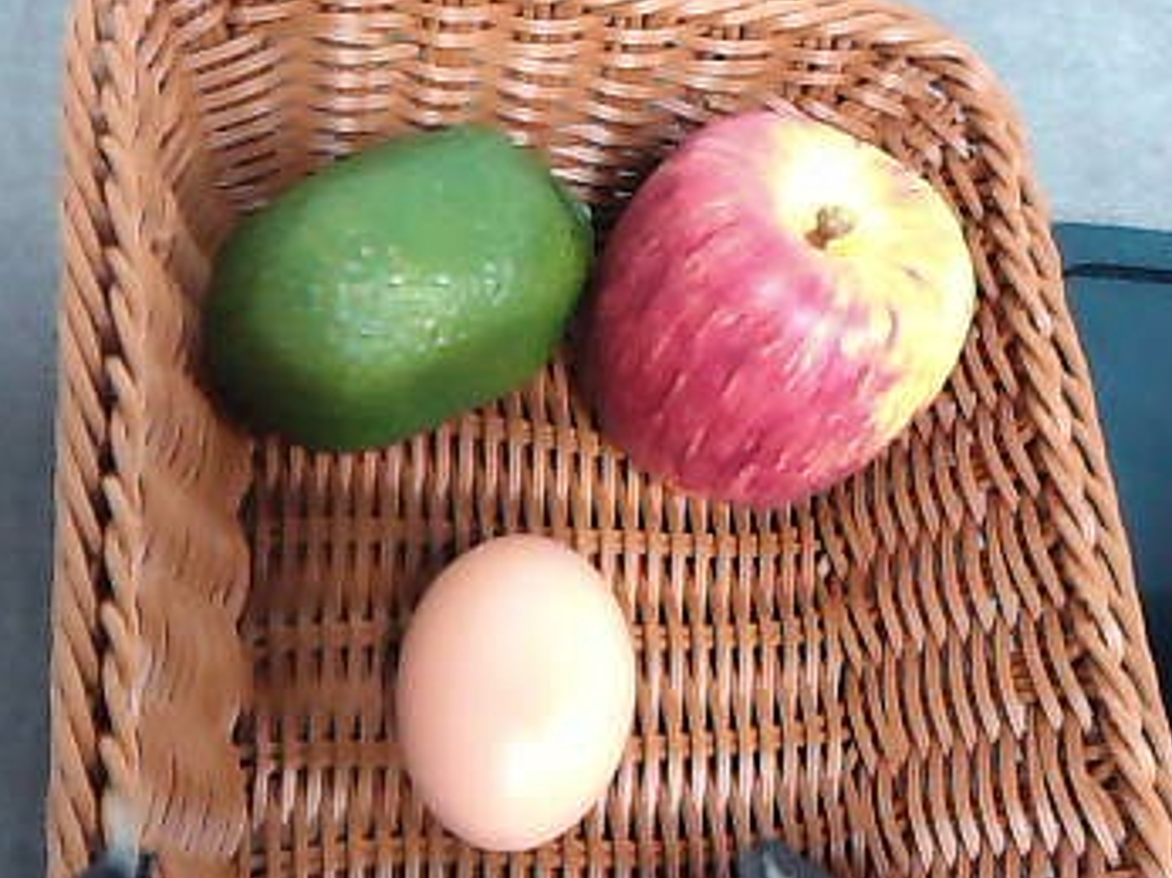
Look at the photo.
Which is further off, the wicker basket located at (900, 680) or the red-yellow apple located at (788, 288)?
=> My answer is the wicker basket.
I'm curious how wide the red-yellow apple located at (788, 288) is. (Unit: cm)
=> Maybe 6.8 cm.
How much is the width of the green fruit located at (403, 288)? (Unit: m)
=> Something like 0.052 m.
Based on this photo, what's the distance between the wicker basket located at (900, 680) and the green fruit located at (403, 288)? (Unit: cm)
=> Best guess: 13.4 cm.
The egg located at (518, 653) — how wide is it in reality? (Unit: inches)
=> Around 1.7 in across.
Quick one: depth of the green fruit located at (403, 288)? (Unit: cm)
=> Around 27.4 cm.
